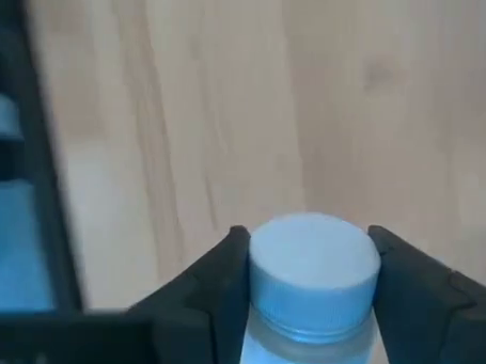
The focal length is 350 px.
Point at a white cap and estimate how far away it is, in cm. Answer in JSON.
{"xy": [314, 259], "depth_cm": 8.4}
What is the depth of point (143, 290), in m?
0.247
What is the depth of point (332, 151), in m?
0.214
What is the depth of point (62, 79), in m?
0.239
